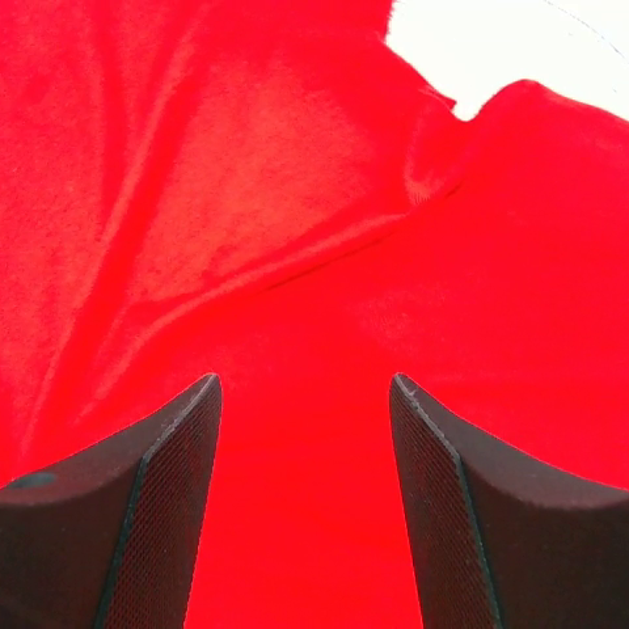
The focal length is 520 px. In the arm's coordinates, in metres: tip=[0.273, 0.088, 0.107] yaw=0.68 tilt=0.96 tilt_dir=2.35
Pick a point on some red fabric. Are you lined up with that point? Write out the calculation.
Red fabric: pixel (148, 195)
Going straight down, the gripper lands at: (333, 377)
Gap right in the picture ≈ -0.094 m
Gap up in the picture ≈ 0.091 m
Picture right, in the arm's axes = (cos(yaw), sin(yaw)) = (cos(0.68), sin(0.68)) = (0.778, 0.629)
Picture up, in the arm's axes = (-sin(yaw), cos(yaw)) = (-0.629, 0.778)
Move = gap right × picture right + gap up × picture up = -0.094 × (0.778, 0.629) + 0.091 × (-0.629, 0.778) = (-0.130, 0.012) m
New position = tip + move = (0.273, 0.088) + (-0.130, 0.012) = (0.143, 0.100) m
Length of the move = √((-0.130)² + 0.012²) = 0.131 m
Lined up (within 0.02 m)? 0.131 ≥ 0.02, so no
